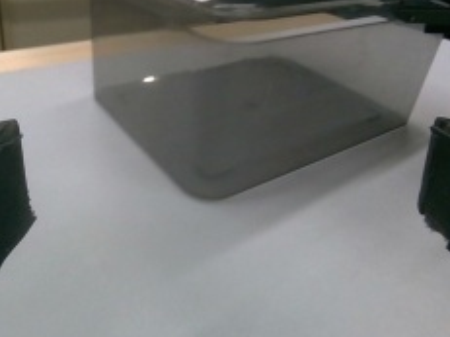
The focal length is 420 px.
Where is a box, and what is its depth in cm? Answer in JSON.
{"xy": [260, 67], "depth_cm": 21.4}
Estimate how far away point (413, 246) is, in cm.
23.0
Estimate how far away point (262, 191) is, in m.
0.26
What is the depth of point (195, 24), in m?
0.21
